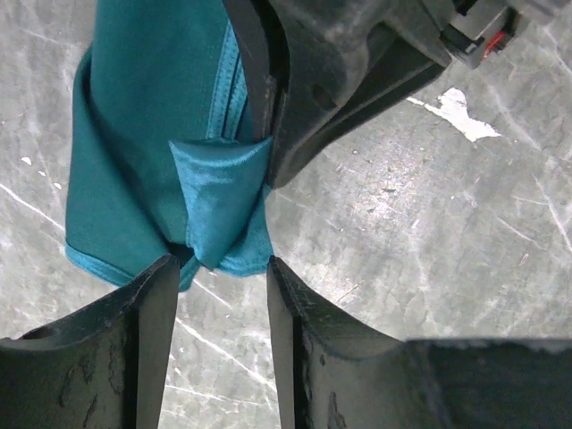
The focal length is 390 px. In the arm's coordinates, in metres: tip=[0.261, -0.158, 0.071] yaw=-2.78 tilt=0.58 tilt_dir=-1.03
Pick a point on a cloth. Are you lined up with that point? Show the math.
Cloth: at (168, 192)
Spot straight below the gripper: (229, 241)
Offset right in the image ≈ -0.035 m
Offset up in the image ≈ 0.014 m
Image right, in the arm's axes = (cos(yaw), sin(yaw)) = (cos(-2.78), sin(-2.78)) = (-0.935, -0.354)
Image up, in the arm's axes = (-sin(yaw), cos(yaw)) = (0.354, -0.935)
Move = offset right × image right + offset up × image up = -0.035 × (-0.935, -0.354) + 0.014 × (0.354, -0.935) = (0.038, -0.001) m
Goal = tip + move = (0.261, -0.158) + (0.038, -0.001) = (0.299, -0.159) m
Distance to move = √(0.038² + (-0.001)²) = 0.038 m
Lined up (within 0.02 m)? 0.038 ≥ 0.02, so no
